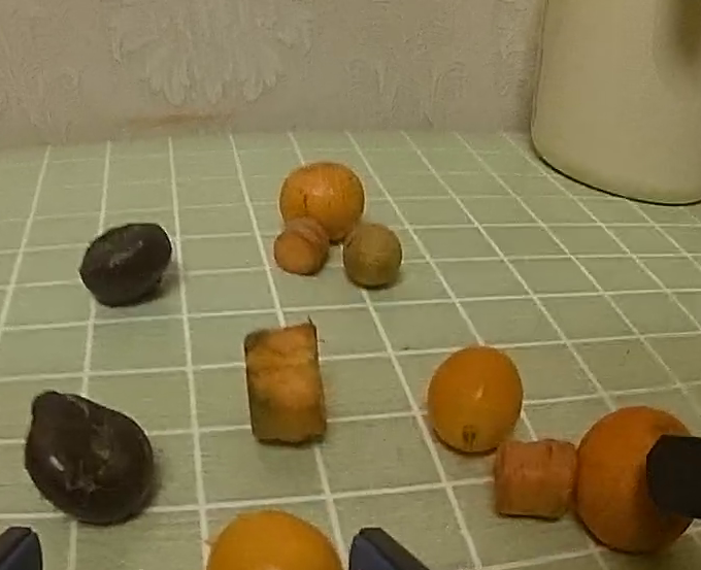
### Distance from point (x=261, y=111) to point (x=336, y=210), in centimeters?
~18.9 cm

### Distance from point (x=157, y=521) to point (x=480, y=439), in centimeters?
~10.1 cm

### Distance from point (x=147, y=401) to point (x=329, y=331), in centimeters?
~7.8 cm

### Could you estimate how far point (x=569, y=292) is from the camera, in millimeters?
~339 mm

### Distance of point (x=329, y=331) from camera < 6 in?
no

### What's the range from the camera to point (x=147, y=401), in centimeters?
~25.1 cm

